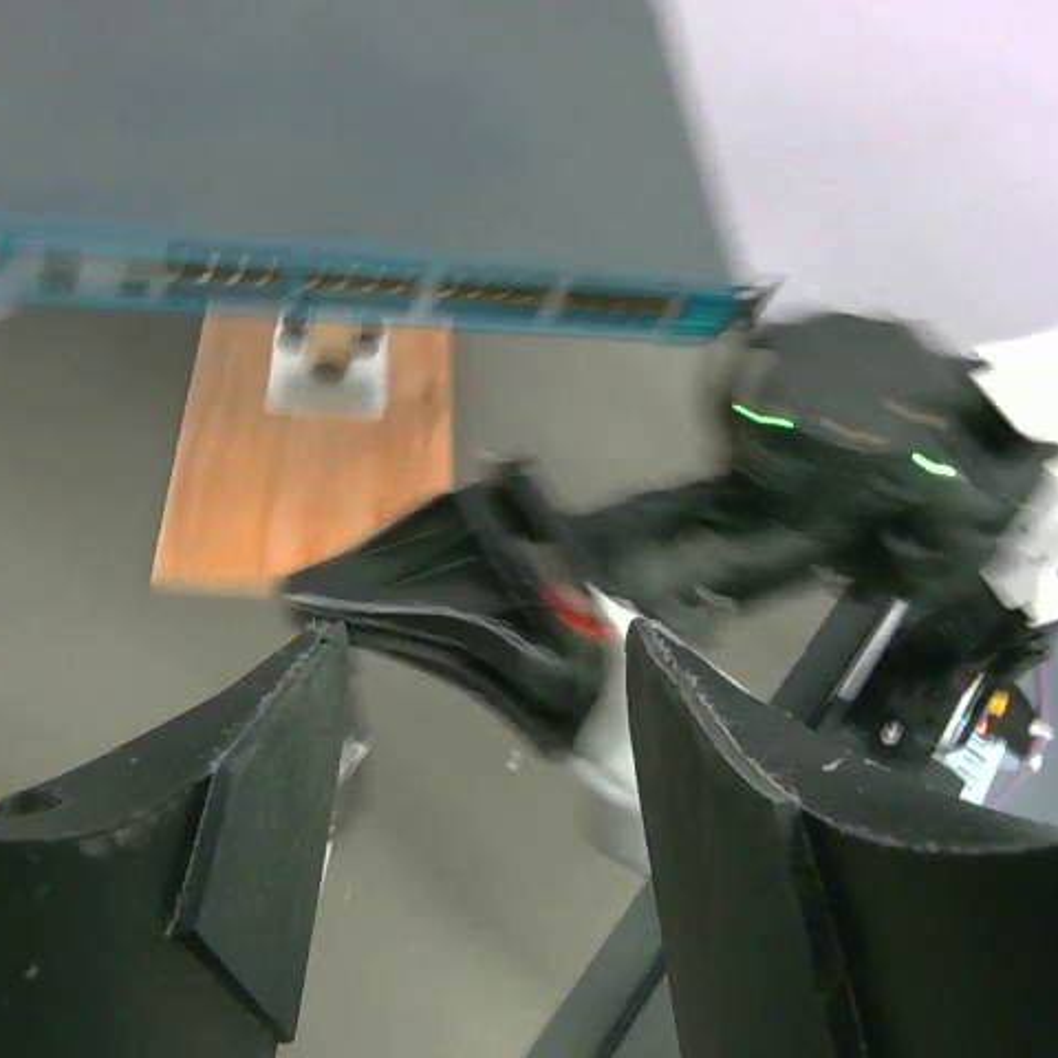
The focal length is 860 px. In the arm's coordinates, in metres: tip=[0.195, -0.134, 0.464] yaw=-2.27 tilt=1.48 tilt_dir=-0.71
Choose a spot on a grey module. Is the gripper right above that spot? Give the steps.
Grey module: at (463, 131)
Going straight down, the gripper lands at: (369, 985)
Error right in the image ≈ 0.005 m
Error up in the image ≈ 0.388 m
Image right, in the arm's axes = (cos(yaw), sin(yaw)) = (cos(-2.27), sin(-2.27)) = (-0.644, -0.765)
Image up, in the arm's axes = (-sin(yaw), cos(yaw)) = (0.765, -0.644)
Move = error right * image right + error up * image up = 0.005 * (-0.644, -0.765) + 0.388 * (0.765, -0.644) = (0.294, -0.254) m
Target = tip + move = (0.195, -0.134) + (0.294, -0.254) = (0.489, -0.388) m
Length of the move = sqrt(0.294^2 + (-0.254)^2) = 0.389 m
Lined up (within 0.02 m)? 0.389 >= 0.02, so no
